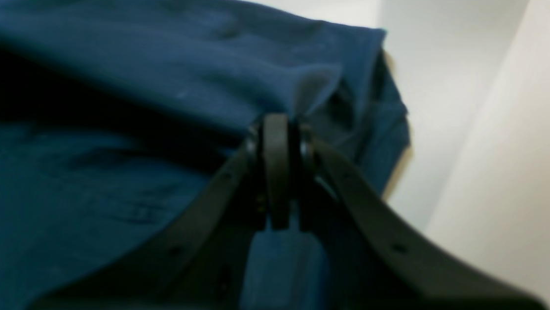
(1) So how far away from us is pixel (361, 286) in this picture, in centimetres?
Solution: 6.6cm.
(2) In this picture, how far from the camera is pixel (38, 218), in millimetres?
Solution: 139mm.
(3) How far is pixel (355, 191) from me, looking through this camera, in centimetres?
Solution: 7.5cm.
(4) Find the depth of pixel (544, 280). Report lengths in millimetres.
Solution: 194mm.
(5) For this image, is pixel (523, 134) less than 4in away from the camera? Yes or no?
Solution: No.
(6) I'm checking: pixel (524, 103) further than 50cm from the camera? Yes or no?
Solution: No.
